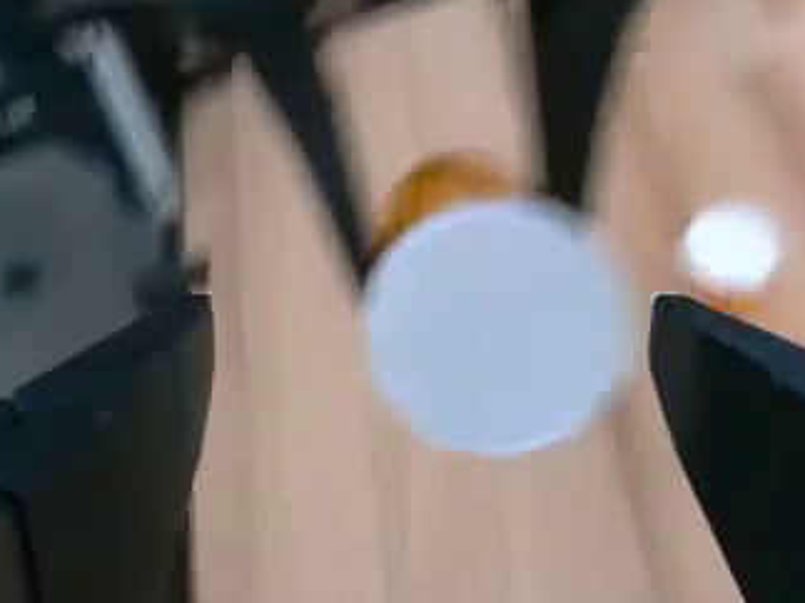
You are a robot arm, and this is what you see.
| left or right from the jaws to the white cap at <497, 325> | right |
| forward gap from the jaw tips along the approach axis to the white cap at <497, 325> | 1 in |
